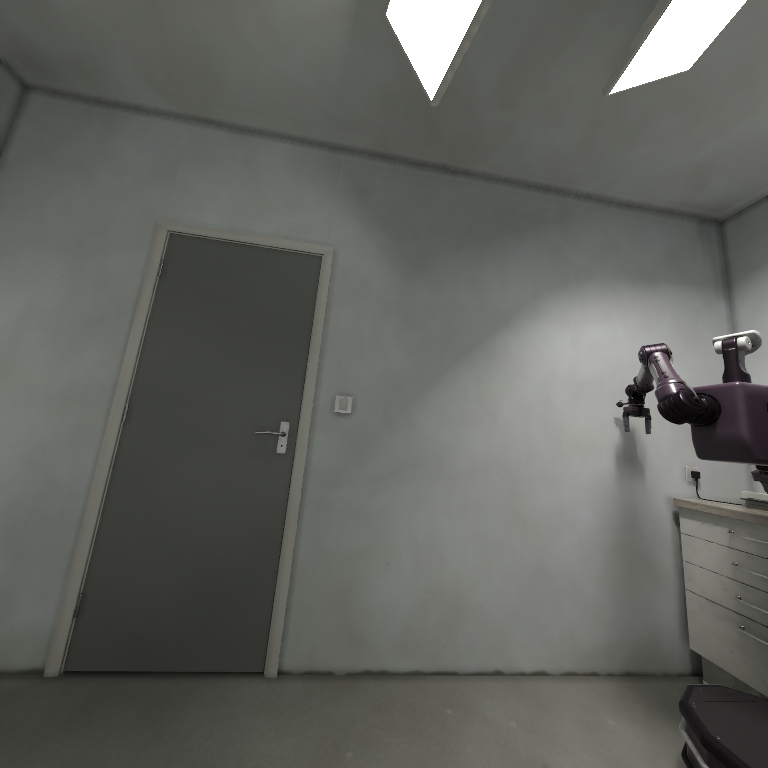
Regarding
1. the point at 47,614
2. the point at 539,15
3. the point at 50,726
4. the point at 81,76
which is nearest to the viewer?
the point at 50,726

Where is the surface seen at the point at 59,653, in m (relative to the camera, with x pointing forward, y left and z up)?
(1.182, 1.305, -1.084)

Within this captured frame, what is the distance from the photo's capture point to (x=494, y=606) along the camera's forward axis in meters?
1.428

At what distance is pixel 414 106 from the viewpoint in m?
1.482

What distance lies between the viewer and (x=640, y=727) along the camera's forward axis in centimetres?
118.1

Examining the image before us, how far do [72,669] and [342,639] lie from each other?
1083 mm

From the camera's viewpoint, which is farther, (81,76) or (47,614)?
(81,76)

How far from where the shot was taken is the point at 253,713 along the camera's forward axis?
1092 mm

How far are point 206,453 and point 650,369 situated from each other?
1.999m

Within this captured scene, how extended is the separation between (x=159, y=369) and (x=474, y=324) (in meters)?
1.634

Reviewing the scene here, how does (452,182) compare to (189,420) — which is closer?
(189,420)

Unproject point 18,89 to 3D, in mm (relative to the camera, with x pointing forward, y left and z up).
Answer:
(1527, 1900, 1531)

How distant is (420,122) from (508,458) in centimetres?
183.9

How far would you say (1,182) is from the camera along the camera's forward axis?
146.4cm

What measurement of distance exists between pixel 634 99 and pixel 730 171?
853 mm

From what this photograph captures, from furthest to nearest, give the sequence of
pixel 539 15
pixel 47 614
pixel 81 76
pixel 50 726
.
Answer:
1. pixel 81 76
2. pixel 47 614
3. pixel 539 15
4. pixel 50 726

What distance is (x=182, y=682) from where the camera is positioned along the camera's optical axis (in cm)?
119.3

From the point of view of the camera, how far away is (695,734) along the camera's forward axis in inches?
36.08

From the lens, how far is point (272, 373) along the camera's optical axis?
147.9 cm

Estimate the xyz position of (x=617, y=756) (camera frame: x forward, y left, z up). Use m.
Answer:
(1.058, -0.841, -1.341)

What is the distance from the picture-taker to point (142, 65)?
4.639ft

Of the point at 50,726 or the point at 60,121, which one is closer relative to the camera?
the point at 50,726

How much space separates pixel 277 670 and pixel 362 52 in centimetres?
271.5
